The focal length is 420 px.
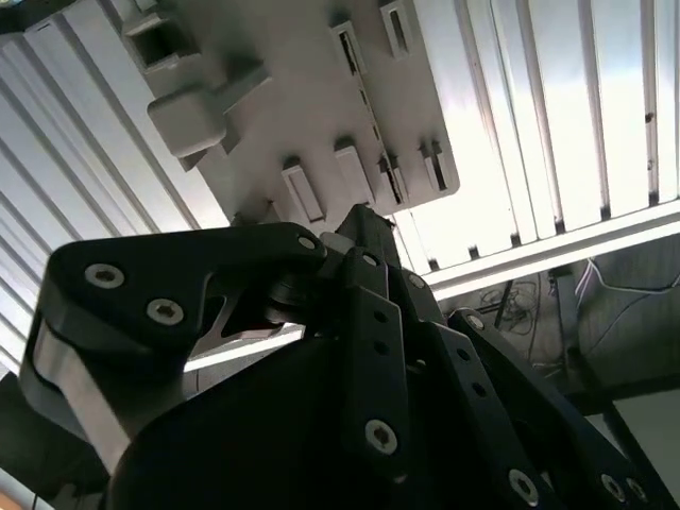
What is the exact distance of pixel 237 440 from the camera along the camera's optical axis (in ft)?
0.21

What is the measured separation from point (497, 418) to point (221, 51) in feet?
1.05

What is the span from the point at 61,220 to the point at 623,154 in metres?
0.51

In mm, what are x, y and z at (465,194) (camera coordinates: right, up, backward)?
(113, 50, -373)

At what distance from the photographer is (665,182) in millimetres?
358

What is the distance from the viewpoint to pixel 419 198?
0.37 m

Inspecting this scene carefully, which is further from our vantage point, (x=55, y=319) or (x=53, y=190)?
(x=53, y=190)

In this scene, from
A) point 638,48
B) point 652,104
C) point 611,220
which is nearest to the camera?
point 638,48

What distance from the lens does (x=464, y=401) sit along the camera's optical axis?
80mm

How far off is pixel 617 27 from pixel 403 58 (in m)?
0.15

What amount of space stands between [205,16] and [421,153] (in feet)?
0.63

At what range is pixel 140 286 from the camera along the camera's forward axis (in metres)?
0.08

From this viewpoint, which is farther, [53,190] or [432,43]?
[53,190]

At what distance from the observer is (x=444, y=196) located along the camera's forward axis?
0.37m

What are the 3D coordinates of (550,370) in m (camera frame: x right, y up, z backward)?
(0.823, -0.459, -1.619)

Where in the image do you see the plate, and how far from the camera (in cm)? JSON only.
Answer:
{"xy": [309, 96], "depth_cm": 32.7}

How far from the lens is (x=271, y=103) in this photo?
0.33 metres

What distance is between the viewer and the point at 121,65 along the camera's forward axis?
327mm
